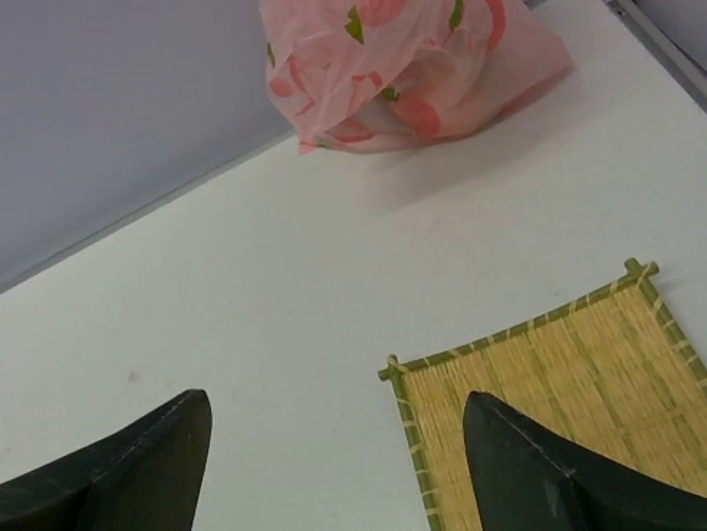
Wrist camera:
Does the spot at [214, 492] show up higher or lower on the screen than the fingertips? lower
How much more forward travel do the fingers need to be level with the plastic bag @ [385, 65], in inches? 13.9
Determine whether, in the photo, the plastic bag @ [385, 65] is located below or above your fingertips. above
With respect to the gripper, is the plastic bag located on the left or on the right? right
